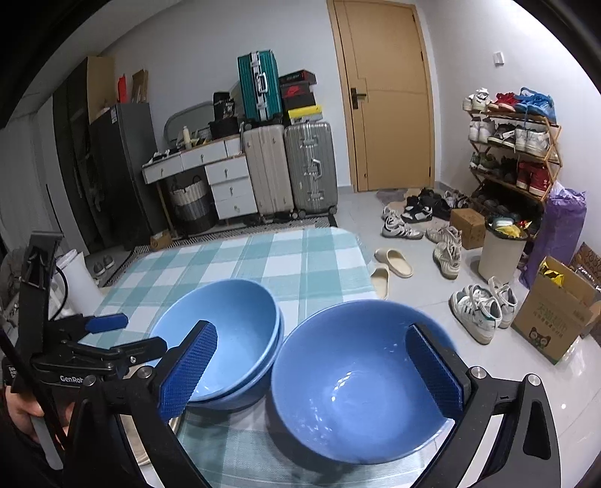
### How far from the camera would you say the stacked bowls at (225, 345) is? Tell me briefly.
32 cm or so.

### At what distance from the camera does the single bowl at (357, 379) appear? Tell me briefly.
I'd estimate 26 cm.

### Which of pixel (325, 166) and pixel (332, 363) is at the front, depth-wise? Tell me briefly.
Pixel (332, 363) is the nearer one.

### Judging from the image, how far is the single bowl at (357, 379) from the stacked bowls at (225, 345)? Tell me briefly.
roughly 20 cm

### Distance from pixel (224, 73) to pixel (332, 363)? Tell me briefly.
Best guess: 266 cm.

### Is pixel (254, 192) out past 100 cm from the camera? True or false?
True

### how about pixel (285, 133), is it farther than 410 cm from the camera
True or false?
False

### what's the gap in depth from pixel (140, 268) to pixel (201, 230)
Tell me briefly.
By about 146 cm.

